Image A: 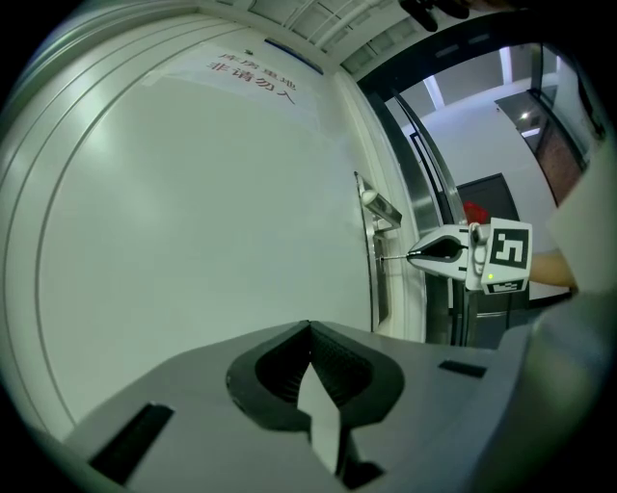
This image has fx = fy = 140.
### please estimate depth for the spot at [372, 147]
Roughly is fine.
385 mm

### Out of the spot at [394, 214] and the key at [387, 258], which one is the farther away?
the key at [387, 258]

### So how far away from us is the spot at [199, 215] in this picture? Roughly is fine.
111 mm

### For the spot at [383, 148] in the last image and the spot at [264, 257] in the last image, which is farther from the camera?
the spot at [383, 148] in the last image

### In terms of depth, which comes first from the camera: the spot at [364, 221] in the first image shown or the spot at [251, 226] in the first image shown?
the spot at [251, 226] in the first image shown

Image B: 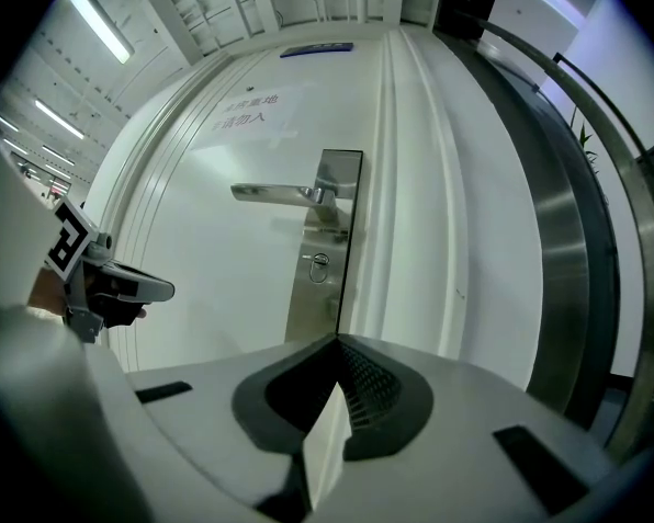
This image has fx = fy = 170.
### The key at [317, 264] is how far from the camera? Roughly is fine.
229 mm

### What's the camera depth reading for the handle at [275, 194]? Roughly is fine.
189 mm

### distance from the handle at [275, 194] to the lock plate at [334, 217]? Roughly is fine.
85 mm

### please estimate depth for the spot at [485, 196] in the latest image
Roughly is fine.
189 mm

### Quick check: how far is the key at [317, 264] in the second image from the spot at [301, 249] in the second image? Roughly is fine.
34 mm

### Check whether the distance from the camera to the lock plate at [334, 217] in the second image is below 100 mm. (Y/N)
N

